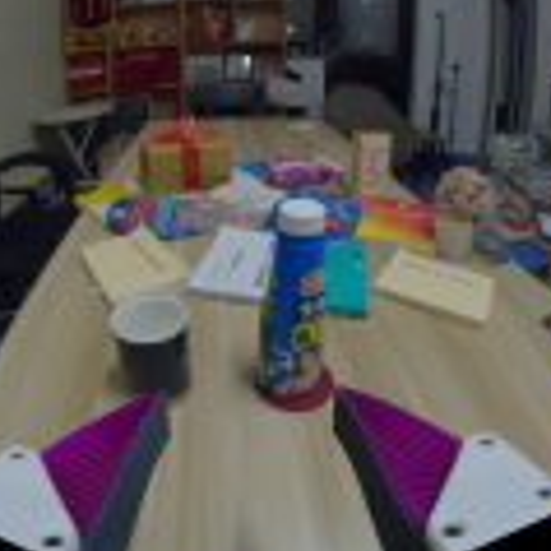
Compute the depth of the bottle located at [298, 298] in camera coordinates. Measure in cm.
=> about 37.0 cm
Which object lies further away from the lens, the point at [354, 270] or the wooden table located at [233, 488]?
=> the point at [354, 270]
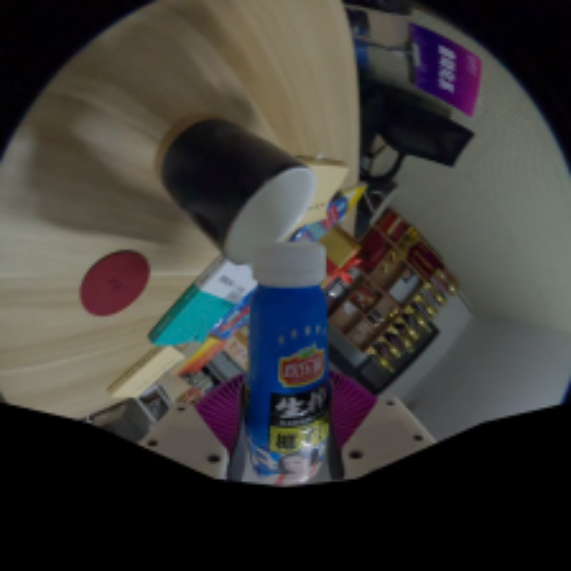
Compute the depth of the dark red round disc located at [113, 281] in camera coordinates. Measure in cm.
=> about 17.7 cm
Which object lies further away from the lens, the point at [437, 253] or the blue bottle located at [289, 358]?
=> the point at [437, 253]
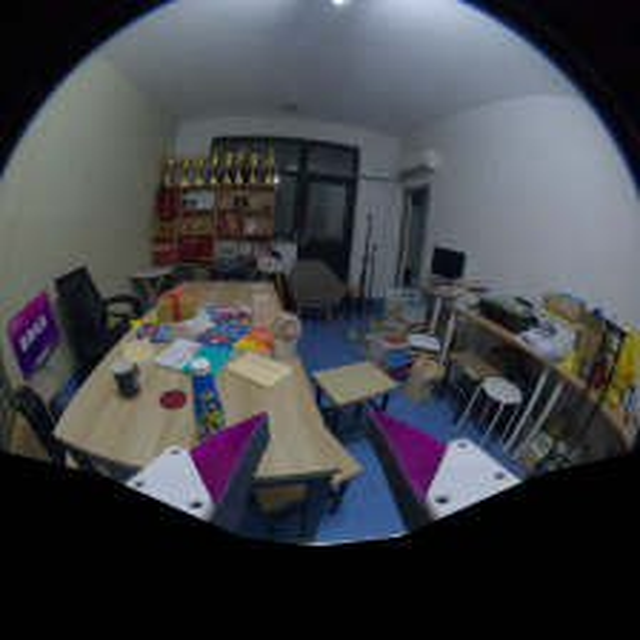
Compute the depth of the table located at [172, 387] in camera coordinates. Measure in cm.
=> about 65.7 cm
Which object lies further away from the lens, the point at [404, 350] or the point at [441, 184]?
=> the point at [441, 184]
